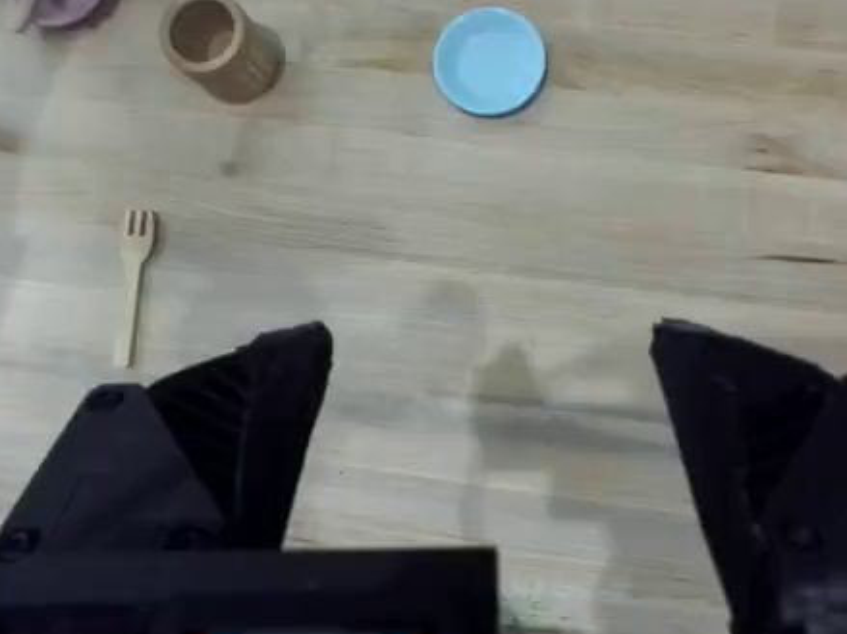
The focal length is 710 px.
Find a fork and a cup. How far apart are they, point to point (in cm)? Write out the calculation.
Fork: at (132, 286), depth ≈ 50.6 cm
Cup: at (218, 41), depth ≈ 49.6 cm
Difference in the image plane ≈ 18.5 cm
Depth difference = 50.6 - 49.6 = 1.0 cm
Distance = sqrt(difference in the image plane^2 + depth difference^2) = sqrt(18.5^2 + 1.0^2) = 18.5 cm
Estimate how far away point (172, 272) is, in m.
0.506
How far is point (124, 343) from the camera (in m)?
0.501
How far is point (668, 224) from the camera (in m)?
0.487
